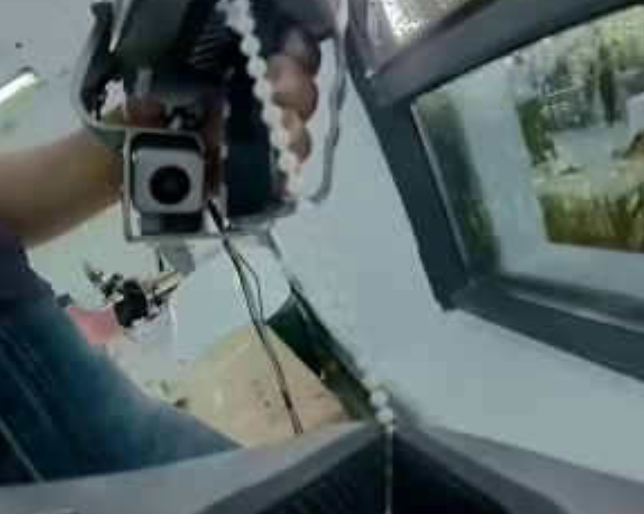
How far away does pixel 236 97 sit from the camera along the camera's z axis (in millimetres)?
143

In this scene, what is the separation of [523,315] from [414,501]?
739 millimetres

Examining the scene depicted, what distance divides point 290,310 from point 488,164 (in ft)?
3.176

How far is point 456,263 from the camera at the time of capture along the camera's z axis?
2.874 feet

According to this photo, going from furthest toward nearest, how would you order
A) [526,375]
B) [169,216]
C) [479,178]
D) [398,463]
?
[479,178]
[526,375]
[169,216]
[398,463]

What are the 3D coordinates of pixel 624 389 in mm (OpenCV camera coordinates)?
(500, 232, 405)

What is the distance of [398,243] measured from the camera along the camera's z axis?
2.740 ft

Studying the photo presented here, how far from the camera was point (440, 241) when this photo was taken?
2.808ft

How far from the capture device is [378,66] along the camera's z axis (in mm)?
697

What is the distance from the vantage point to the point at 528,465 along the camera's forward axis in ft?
0.204

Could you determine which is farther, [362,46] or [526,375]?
[362,46]

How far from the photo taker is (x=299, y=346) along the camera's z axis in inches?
57.46

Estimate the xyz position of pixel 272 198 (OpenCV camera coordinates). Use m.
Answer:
(-0.021, -0.024, 0.142)

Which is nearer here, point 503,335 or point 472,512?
point 472,512

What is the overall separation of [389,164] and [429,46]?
30.5cm

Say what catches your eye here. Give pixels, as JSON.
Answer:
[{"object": "beads", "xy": [335, 297]}]

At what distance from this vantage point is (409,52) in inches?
23.04

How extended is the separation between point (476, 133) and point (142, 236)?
2.986 ft
